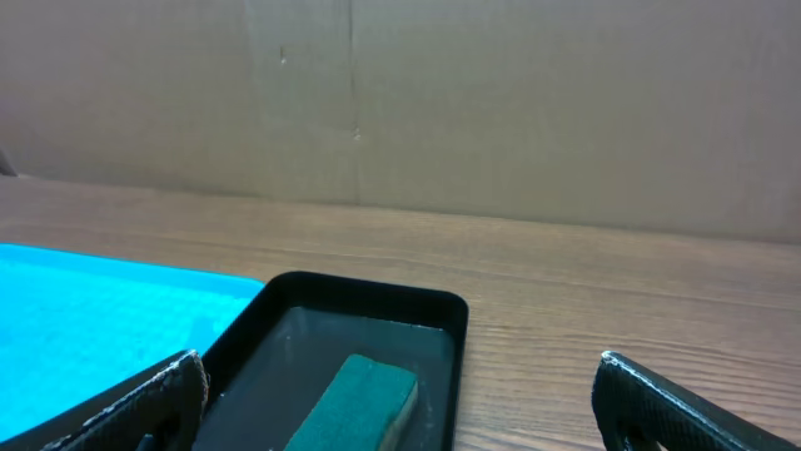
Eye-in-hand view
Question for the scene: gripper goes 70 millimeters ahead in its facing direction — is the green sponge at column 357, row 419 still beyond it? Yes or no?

Yes

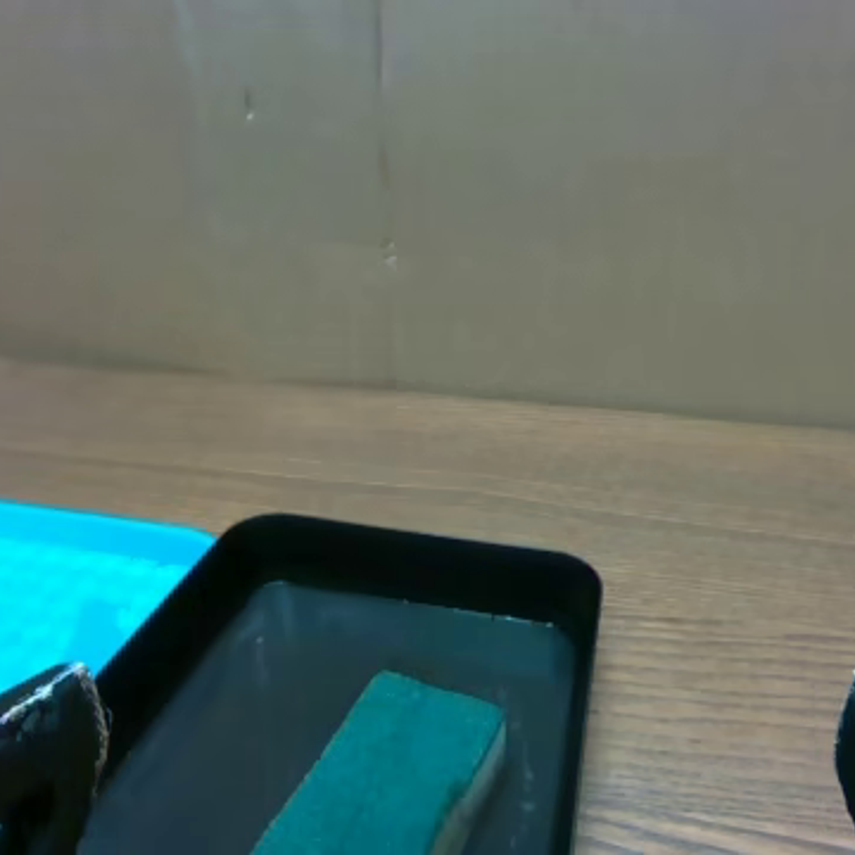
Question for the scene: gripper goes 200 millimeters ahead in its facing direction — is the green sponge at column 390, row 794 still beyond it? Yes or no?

No

